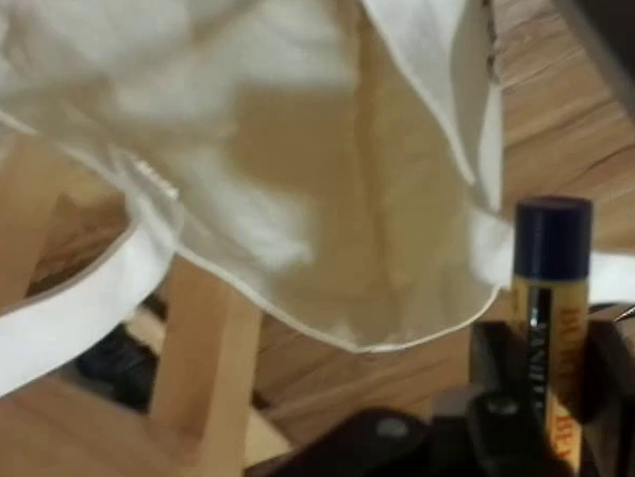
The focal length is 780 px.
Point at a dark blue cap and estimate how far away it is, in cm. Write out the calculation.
Pixel: (554, 219)
Edge pixels: (551, 280), (555, 197)
Span in the image = √((555 - 551)² + (280 - 197)²) = 83 px
Actual span ≈ 1.7 cm
Distance = focal length × actual span / span in the image = 780 × 1.7 / 83 = 16.0 cm
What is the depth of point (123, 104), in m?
0.312
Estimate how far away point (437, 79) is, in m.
0.242
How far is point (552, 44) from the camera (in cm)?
134.7
